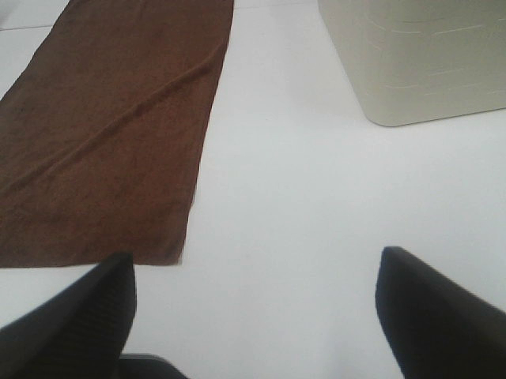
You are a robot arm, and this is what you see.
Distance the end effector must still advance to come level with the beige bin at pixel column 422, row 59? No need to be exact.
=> 30cm
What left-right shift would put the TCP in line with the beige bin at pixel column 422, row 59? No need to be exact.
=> 17cm to the right
